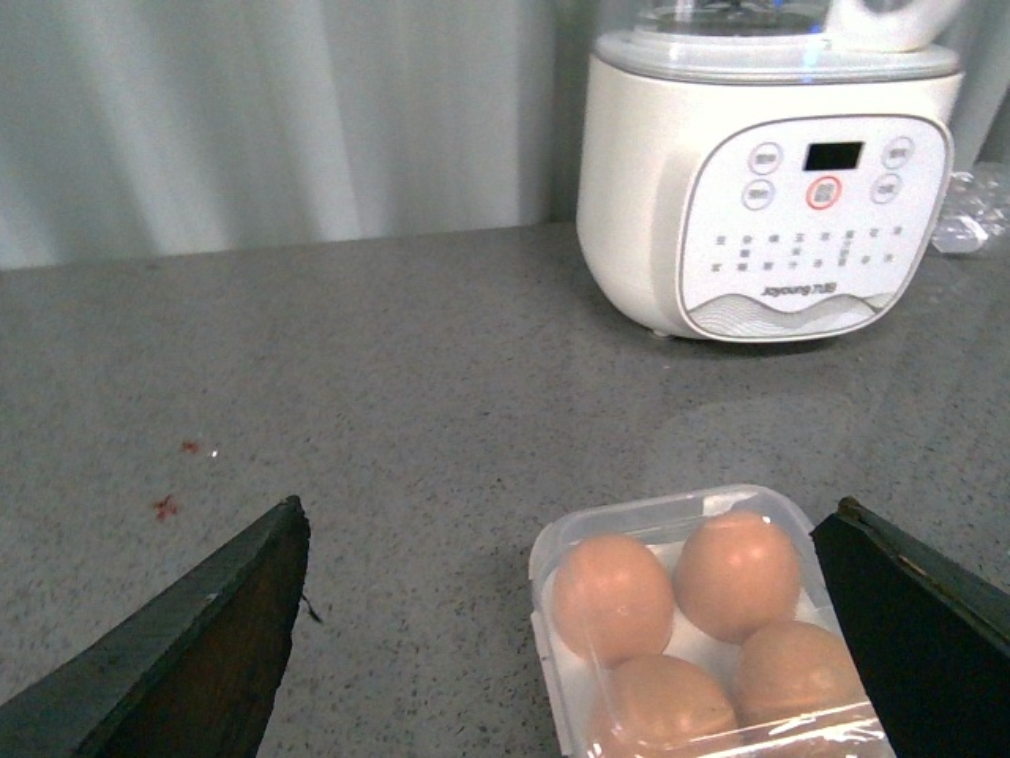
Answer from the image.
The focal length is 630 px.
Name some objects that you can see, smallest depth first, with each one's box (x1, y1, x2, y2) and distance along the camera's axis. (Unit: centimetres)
brown egg: [587, 655, 740, 758]; 16.2 cm
brown egg: [552, 534, 674, 668]; 19.0 cm
brown egg: [674, 510, 800, 644]; 20.2 cm
white kitchen appliance: [578, 0, 963, 343]; 33.7 cm
clear plastic bag: [931, 163, 1010, 254]; 56.6 cm

